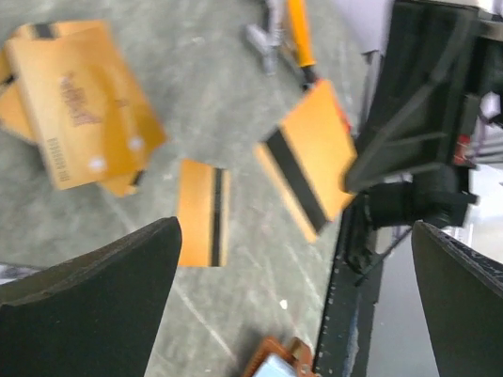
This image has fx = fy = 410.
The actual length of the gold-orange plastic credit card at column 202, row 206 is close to 3 in.
